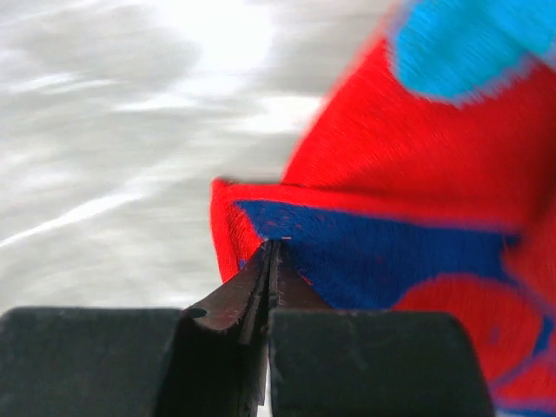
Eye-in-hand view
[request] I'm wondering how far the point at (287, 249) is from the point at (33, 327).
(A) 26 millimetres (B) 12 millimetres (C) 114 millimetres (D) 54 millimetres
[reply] C
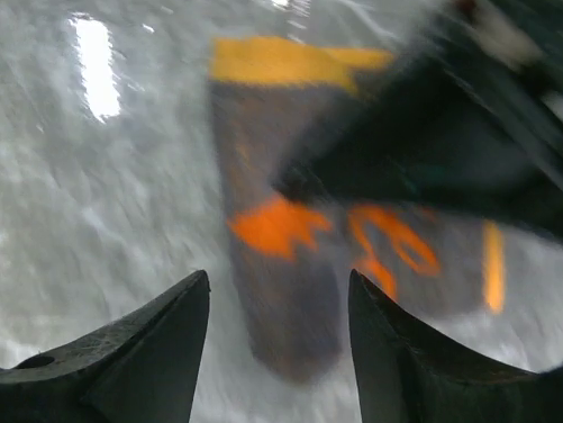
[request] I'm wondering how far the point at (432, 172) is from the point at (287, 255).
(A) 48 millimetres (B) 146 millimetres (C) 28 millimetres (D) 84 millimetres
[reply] D
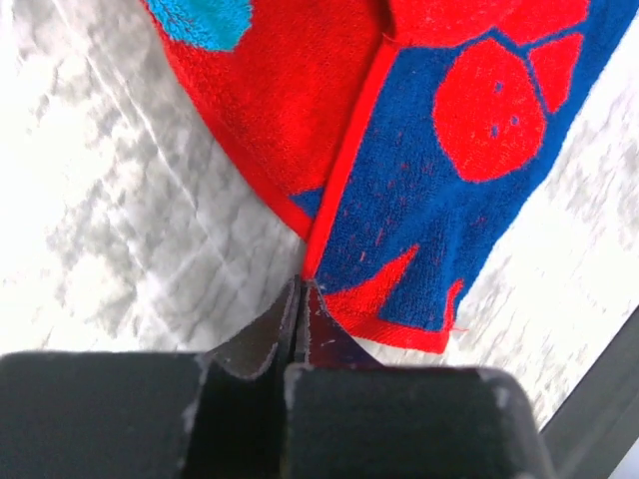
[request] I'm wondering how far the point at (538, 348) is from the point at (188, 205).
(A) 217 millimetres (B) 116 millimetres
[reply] A
